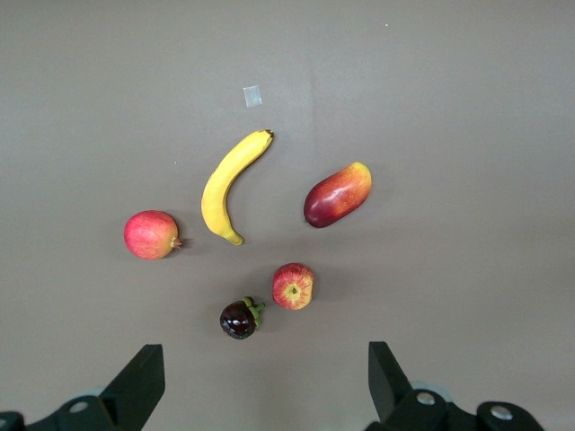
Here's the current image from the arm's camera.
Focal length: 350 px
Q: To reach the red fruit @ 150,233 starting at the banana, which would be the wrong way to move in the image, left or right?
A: right
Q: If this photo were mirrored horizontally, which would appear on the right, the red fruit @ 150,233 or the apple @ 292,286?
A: the red fruit
